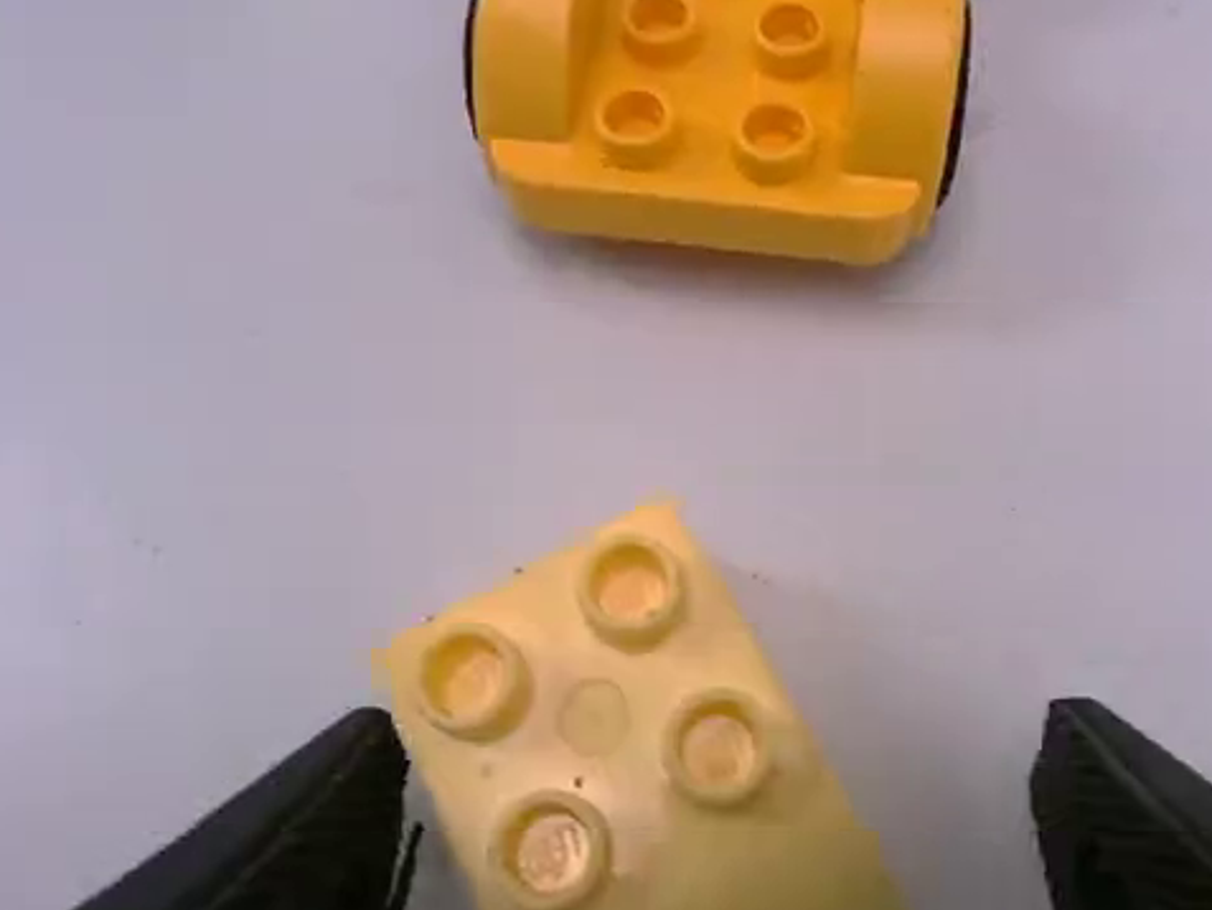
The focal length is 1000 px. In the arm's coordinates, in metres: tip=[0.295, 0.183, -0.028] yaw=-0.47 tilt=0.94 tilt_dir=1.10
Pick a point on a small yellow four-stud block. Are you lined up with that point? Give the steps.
Small yellow four-stud block: pixel (603, 723)
Where the gripper would land if lowered vertically: (726, 761)
Error right in the image ~ -0.010 m
Error up in the image ~ 0.003 m
Image right, in the arm's axes = (cos(yaw), sin(yaw)) = (cos(-0.47), sin(-0.47)) = (0.892, -0.453)
Image up, in the arm's axes = (-sin(yaw), cos(yaw)) = (0.453, 0.892)
Move = error right * image right + error up * image up = -0.010 * (0.892, -0.453) + 0.003 * (0.453, 0.892) = (-0.008, 0.007) m
Goal = tip + move = (0.295, 0.183) + (-0.008, 0.007) = (0.287, 0.190) m
Distance to move = sqrt((-0.008)**2 + 0.007**2) = 0.011 m
Lined up (within 0.02 m)? 0.011 < 0.02, so yes
